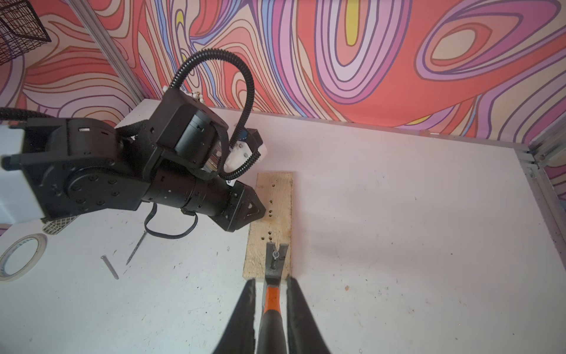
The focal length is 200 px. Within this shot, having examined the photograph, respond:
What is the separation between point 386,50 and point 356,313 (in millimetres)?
490

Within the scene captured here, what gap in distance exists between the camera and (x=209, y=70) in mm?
615

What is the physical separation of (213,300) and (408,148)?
53.1 centimetres

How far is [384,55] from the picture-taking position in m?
0.442

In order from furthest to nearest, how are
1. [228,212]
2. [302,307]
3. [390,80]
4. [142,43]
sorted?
[142,43] → [390,80] → [228,212] → [302,307]

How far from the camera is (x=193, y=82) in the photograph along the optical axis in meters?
0.669

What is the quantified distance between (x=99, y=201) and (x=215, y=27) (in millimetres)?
508

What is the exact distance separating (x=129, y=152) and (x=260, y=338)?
237mm

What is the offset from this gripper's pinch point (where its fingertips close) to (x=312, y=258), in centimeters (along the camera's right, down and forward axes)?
(7.1, 9.1, 27.4)

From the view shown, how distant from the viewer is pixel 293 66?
527 mm

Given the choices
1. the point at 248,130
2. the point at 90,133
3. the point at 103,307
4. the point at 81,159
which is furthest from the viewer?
the point at 103,307

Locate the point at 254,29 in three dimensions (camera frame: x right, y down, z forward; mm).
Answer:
(-46, -342, 492)

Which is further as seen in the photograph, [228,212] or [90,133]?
[228,212]

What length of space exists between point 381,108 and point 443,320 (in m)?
0.437

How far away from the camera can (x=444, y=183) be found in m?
0.424

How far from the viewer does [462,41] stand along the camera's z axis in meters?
0.383

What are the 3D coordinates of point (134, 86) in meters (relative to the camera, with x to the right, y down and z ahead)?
(-0.514, -0.313, 0.734)

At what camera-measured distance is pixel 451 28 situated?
0.377m

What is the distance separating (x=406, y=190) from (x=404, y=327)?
0.240 m

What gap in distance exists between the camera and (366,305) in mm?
319

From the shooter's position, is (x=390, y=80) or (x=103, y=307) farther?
(x=390, y=80)

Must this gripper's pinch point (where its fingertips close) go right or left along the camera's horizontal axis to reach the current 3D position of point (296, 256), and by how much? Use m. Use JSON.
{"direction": "right", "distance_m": 0.043}

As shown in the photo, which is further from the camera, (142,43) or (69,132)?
(142,43)

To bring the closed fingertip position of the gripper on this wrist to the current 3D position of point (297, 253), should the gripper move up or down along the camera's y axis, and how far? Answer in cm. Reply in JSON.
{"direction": "down", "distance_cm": 8.5}

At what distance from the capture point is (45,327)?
14.03 inches

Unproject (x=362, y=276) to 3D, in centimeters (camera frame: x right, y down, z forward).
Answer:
(15.5, 16.1, 34.2)

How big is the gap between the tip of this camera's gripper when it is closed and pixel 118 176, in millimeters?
177
